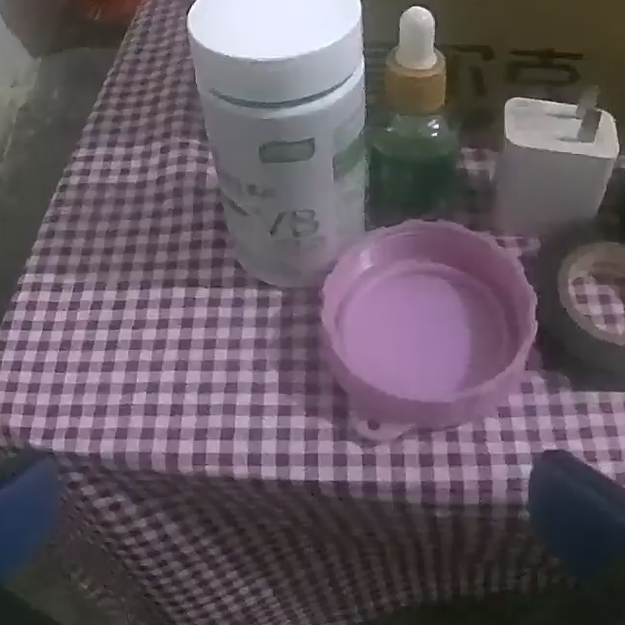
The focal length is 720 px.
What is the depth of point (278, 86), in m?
0.20
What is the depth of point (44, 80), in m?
1.14
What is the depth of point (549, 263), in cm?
26.9
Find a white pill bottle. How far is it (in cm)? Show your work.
Location: (283, 120)
Opposite edges: (209, 140), (364, 113)
Size in pixels = sqrt((364 - 209)^2 + (140 - 113)^2) = 157 px
Actual size: about 5.0 cm
Depth = focal length * actual size / size in pixels = 720 * 5.0 / 157 = 22.9 cm
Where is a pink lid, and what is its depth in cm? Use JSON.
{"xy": [427, 325], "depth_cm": 26.1}
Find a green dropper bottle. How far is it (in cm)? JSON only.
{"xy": [414, 130], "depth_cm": 24.3}
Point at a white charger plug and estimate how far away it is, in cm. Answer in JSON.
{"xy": [554, 164], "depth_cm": 25.8}
